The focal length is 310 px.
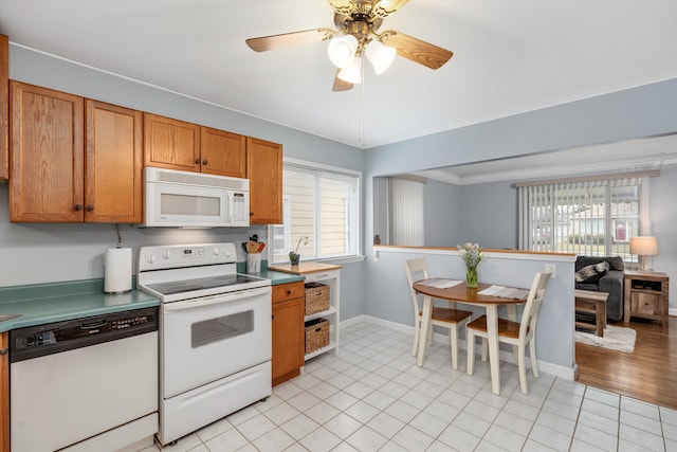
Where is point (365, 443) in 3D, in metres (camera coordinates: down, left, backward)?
(1.38, -0.17, -1.98)

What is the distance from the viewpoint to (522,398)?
97.7 inches

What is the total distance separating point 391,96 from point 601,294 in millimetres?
3679

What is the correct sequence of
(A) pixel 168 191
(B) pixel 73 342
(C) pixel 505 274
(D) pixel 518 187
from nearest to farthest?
(B) pixel 73 342 → (A) pixel 168 191 → (C) pixel 505 274 → (D) pixel 518 187

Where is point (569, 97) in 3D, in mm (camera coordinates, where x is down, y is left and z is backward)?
(-1091, -1969, -2658)

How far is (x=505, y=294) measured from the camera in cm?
277

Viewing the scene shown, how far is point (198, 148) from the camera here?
8.25 ft

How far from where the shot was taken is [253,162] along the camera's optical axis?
112 inches

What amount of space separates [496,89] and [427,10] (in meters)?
1.23

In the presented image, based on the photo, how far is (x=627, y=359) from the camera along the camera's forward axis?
3.18 metres

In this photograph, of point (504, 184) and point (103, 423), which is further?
point (504, 184)

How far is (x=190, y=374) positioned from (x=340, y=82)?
6.85 ft

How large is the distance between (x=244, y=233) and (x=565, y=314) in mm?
3115

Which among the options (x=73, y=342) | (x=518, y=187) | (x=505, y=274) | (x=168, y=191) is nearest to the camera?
(x=73, y=342)

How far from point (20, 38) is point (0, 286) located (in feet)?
5.02

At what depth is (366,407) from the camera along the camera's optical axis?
7.79ft

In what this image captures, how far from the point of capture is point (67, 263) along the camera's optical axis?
2.15 metres

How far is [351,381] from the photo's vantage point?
2.77 meters

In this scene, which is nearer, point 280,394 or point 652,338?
point 280,394

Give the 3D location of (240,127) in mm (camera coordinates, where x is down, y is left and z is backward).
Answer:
(-985, 980, -3123)

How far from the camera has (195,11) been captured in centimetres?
168

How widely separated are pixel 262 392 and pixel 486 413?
5.50 feet

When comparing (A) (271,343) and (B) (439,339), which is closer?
(A) (271,343)
